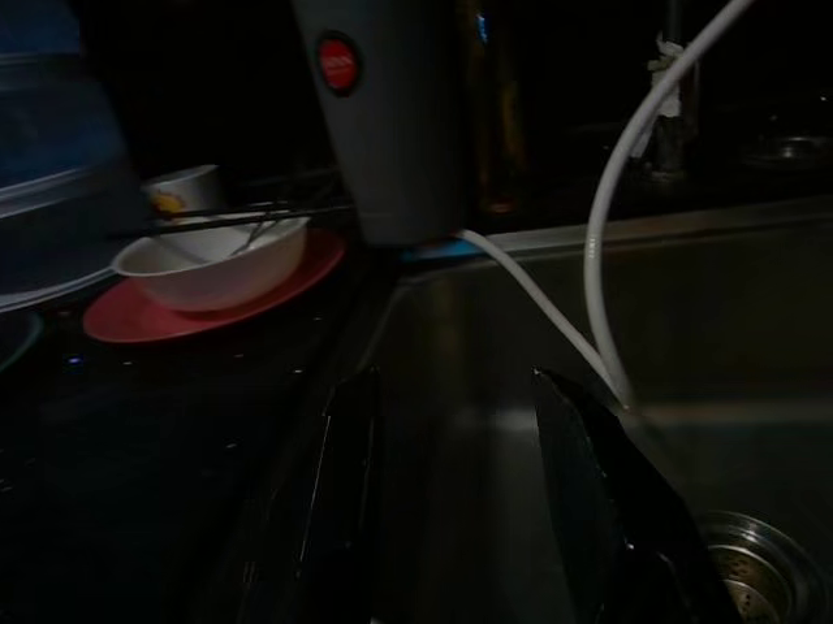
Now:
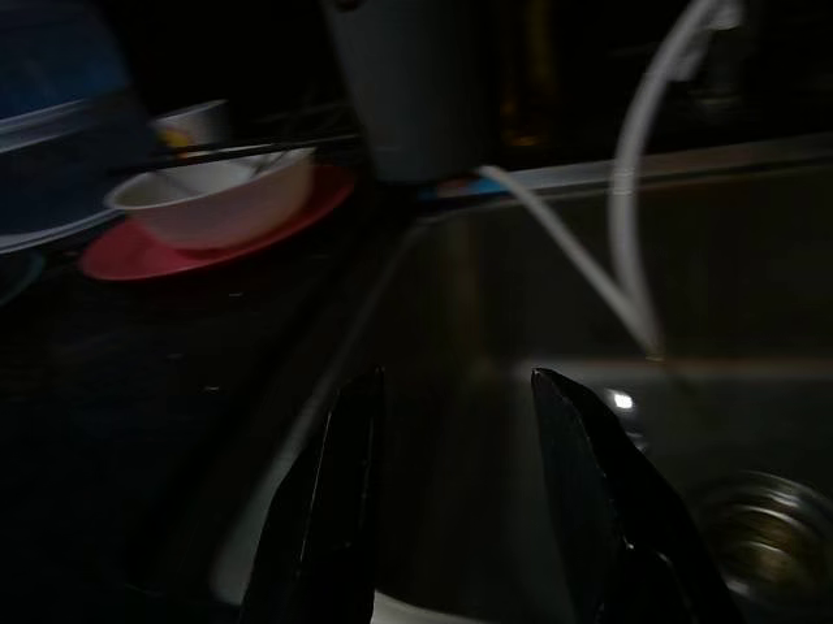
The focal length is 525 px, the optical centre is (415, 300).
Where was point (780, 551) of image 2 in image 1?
[746, 586]
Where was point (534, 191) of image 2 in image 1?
[509, 253]
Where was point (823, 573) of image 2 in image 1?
[787, 605]
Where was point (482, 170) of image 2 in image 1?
[460, 234]
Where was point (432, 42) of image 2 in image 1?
[417, 123]
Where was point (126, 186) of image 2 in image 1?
[127, 251]
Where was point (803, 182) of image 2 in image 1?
[744, 246]
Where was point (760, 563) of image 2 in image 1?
[732, 596]
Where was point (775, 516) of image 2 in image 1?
[742, 553]
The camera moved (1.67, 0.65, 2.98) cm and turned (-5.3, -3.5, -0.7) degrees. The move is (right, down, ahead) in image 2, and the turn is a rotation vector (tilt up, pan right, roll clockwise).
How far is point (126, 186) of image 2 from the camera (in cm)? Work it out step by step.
In image 1: (127, 251)
Lens distortion: small
With the camera's turn undone = (127, 251) rotated by (5.3, 3.5, 0.7) degrees = (165, 200)
Shift in x = 165 − 126 = 39 px
Pixels from centre = 165 − 415 = -250 px
Depth = (focal length × move right − pixels from centre × move ahead) ÷ shift = (525 × 1.67 − (-250) × 2.98) ÷ 39 = (876.75 − (-745)) ÷ 39 = 1621.75 ÷ 39 = 41.6 cm
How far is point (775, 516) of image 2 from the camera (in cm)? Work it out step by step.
In image 1: (742, 553)
Lens distortion: small
With the camera's turn undone = (742, 553) rotated by (5.3, 3.5, 0.7) degrees = (771, 508)
Shift in y = 508 − 516 = -8 px, too small to triangulate
Estimated depth ≈ 39.0 cm
